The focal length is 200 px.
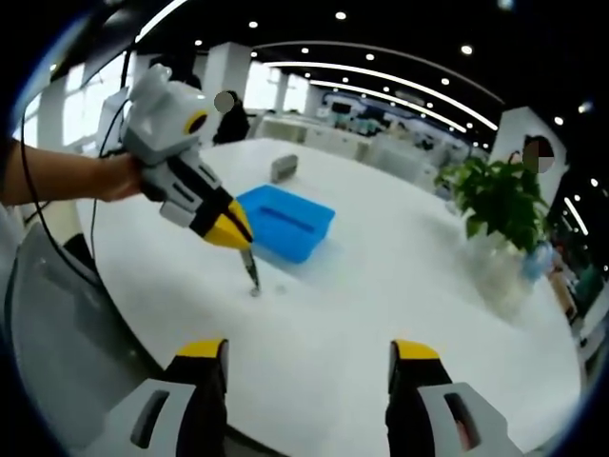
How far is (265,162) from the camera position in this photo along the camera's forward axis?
2.394 ft

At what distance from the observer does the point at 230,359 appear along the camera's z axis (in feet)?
0.595

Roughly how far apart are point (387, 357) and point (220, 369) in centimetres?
21.8

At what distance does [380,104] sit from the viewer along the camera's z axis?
4139mm

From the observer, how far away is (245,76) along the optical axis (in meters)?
2.864

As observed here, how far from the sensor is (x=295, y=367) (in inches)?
7.50

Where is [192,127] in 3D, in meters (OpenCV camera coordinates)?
(-0.098, -0.098, 0.131)

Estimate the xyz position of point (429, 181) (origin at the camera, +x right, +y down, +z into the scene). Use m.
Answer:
(1.494, -0.738, 2.048)

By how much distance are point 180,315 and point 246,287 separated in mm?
102

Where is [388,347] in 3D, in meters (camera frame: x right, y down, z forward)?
(0.108, 0.140, 0.224)

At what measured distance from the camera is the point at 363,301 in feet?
0.934

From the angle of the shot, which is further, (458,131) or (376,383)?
(458,131)

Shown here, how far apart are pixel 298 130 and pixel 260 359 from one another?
10.820ft

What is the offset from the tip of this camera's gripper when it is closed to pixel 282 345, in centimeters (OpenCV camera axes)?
(-3.3, 5.7, 8.4)

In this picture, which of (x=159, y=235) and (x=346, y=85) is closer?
(x=159, y=235)

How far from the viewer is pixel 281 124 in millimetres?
2894

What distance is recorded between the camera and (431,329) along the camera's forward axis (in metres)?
0.253

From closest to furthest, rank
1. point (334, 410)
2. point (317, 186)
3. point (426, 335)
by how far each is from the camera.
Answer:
point (334, 410), point (426, 335), point (317, 186)

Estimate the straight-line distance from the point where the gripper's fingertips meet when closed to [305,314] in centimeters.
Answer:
13.0

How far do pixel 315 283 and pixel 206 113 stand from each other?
26.0 centimetres

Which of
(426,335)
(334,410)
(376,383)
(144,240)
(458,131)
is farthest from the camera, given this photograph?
(458,131)

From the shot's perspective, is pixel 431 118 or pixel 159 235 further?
pixel 431 118

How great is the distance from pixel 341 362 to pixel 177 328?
0.200 meters

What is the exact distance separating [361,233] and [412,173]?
4.053 ft

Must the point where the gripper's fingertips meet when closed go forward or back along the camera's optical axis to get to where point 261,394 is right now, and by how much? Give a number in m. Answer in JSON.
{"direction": "forward", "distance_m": 0.032}

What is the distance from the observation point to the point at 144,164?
0.121 metres

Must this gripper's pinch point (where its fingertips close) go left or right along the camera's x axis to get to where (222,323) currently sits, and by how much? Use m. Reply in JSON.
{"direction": "left", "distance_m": 0.107}
